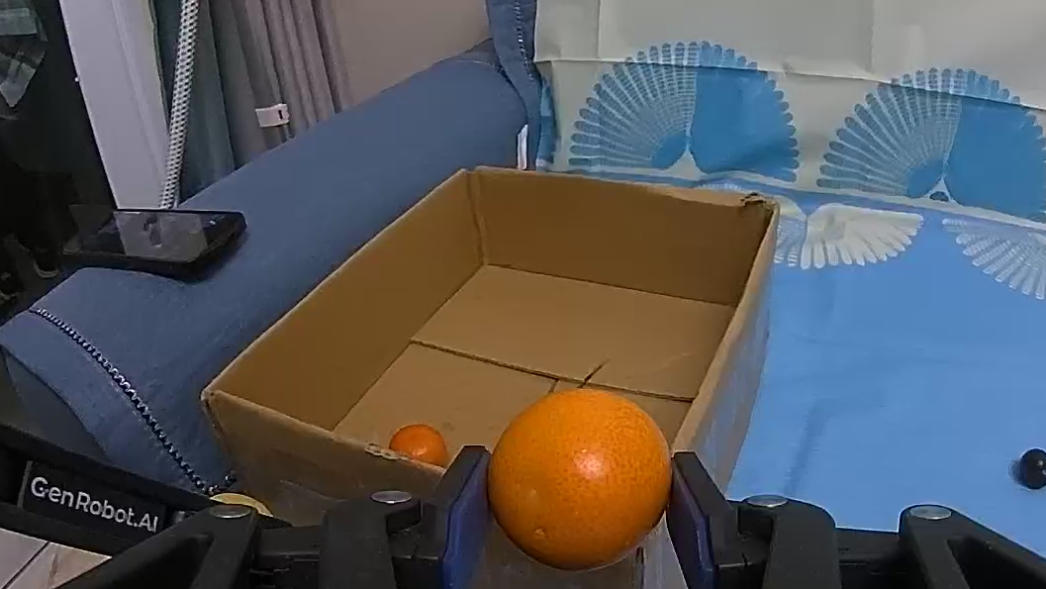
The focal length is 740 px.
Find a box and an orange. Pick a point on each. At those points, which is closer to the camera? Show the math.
Box: pixel (514, 287), depth ≈ 66.3 cm
Orange: pixel (579, 470), depth ≈ 12.5 cm
Compare the depths: 12.5 < 66.3
Closer: orange
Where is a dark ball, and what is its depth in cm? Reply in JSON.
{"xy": [1035, 466], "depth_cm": 43.3}
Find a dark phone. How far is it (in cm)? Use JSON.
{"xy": [172, 243], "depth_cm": 48.7}
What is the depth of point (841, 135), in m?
0.762
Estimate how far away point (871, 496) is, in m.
0.458
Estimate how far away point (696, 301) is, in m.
0.626
